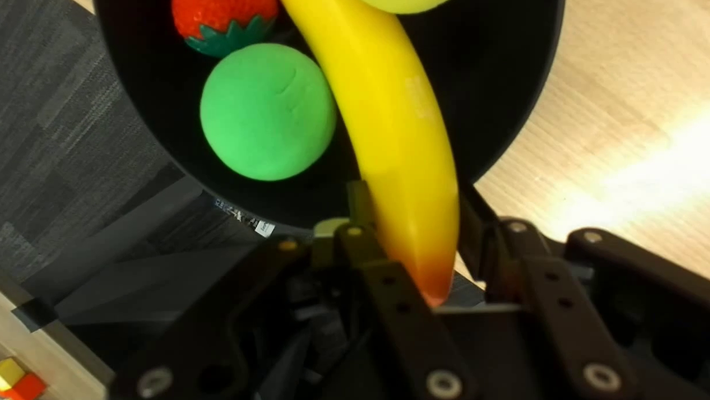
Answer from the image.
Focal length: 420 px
<question>camera to the surface at (215, 257) distance pls
(Unit: centimeters) Number only.</question>
<answer>122.6</answer>
<question>Find the distance between the surface at (69, 195) and the camera. (Unit: centimeters) Number only.</question>
<answer>143.6</answer>
<question>Please give distance of the black bowl at pixel (500, 87) from the surface at (585, 389). (Unit: centimeters) Number only.</question>
<answer>13.2</answer>
<question>So is the black bowl at pixel (500, 87) further from the camera than 39 cm, would you say? True or false?</question>
<answer>false</answer>
